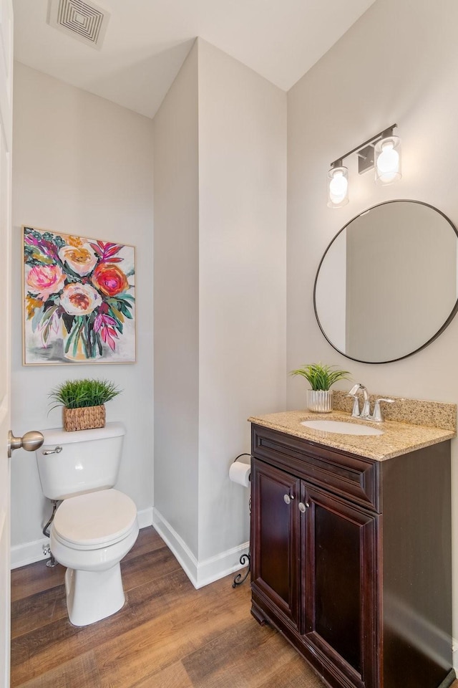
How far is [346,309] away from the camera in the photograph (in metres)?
1.68

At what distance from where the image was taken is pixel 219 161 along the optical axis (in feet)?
5.82

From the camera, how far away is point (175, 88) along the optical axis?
2004 millimetres

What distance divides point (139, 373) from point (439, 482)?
5.78 ft

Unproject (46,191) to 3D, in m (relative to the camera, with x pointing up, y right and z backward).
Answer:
(0.90, -1.08, -1.95)

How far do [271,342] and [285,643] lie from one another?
4.60ft

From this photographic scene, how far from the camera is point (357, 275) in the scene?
1.64 metres

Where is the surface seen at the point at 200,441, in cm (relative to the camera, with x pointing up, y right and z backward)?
(-50, -15, -170)

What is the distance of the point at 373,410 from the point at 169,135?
6.55 feet

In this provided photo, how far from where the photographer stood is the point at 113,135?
7.19 feet

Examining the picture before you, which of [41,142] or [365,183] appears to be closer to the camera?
[365,183]

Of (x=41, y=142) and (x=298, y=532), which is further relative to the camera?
(x=41, y=142)

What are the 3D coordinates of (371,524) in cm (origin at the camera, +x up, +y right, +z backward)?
(-55, 43, -100)

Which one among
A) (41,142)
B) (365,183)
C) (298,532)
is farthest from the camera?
(41,142)

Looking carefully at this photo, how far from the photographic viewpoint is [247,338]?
74.2 inches

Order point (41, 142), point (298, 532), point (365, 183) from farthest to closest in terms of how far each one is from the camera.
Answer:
1. point (41, 142)
2. point (365, 183)
3. point (298, 532)

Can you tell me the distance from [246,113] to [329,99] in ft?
1.50

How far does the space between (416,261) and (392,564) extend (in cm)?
113

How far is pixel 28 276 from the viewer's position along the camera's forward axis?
186 cm

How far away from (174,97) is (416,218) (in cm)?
161

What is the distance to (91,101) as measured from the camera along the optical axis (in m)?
2.12

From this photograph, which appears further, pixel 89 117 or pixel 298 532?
pixel 89 117

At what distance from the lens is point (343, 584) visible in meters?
1.09
